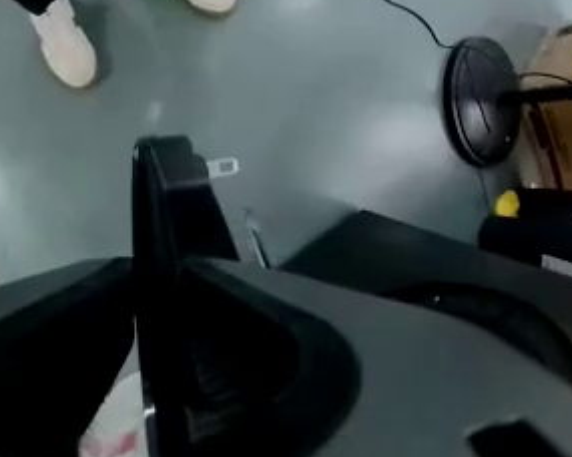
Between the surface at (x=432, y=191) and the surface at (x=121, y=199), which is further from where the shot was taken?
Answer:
surface at (x=432, y=191)
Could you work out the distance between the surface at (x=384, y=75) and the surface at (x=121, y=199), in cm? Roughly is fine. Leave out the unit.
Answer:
75
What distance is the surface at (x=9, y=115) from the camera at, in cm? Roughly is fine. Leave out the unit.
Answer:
44
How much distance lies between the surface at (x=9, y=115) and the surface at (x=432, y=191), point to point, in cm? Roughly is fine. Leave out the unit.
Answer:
117
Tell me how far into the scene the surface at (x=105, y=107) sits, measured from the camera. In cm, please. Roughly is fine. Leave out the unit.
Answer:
54
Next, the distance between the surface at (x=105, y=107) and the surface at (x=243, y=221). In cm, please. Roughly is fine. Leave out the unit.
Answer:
43
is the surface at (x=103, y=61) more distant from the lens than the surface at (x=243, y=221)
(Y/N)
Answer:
N
